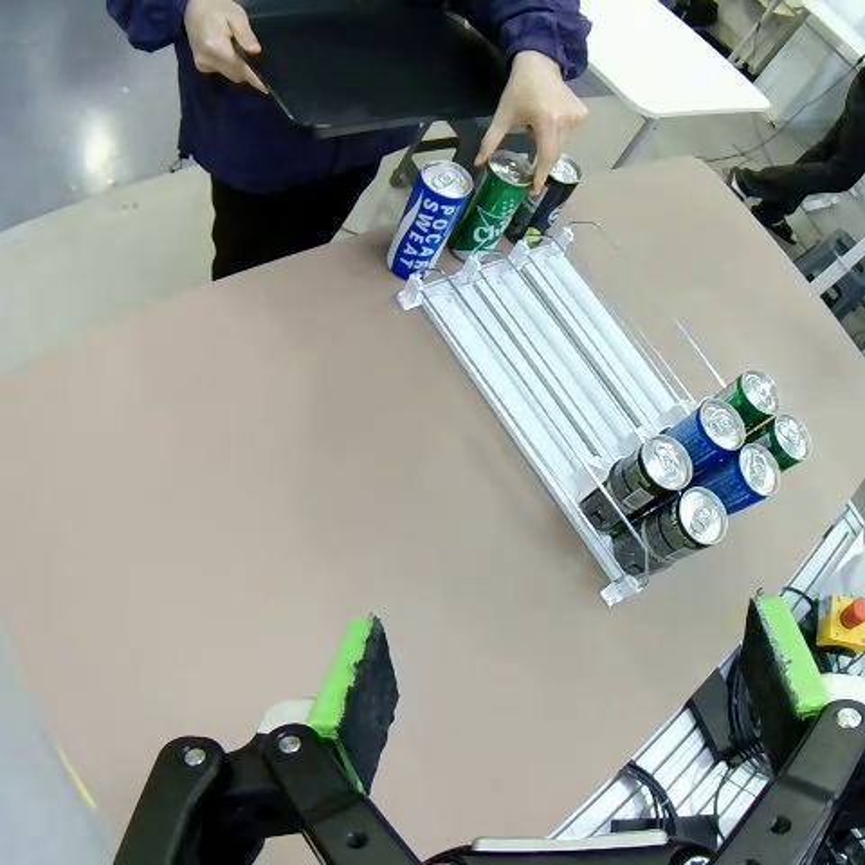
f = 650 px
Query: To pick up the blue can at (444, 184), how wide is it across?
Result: The physical width of the blue can at (444, 184) comes out to 5.0 centimeters.
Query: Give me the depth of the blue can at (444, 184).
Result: From the lens, the blue can at (444, 184) is about 57.9 centimeters away.
